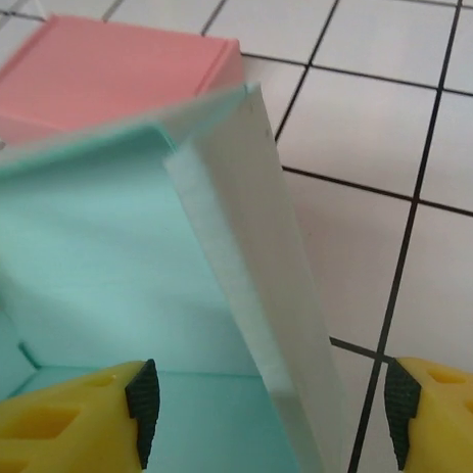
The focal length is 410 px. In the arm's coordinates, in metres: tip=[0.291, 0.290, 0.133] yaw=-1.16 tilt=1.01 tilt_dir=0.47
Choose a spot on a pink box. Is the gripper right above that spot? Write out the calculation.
Pink box: pixel (84, 72)
Going straight down, the gripper lands at: (271, 381)
Gap right in the image ≈ -0.128 m
Gap up in the image ≈ 0.214 m
Image right, in the arm's axes = (cos(yaw), sin(yaw)) = (cos(-1.16), sin(-1.16)) = (0.399, -0.917)
Image up, in the arm's axes = (-sin(yaw), cos(yaw)) = (0.917, 0.399)
Move = gap right × image right + gap up × image up = -0.128 × (0.399, -0.917) + 0.214 × (0.917, 0.399) = (0.145, 0.203) m
Target = tip + move = (0.291, 0.290) + (0.145, 0.203) = (0.436, 0.493) m
Length of the move = √(0.145² + 0.203²) = 0.249 m
Lined up (within 0.02 m)? 0.249 ≥ 0.02, so no
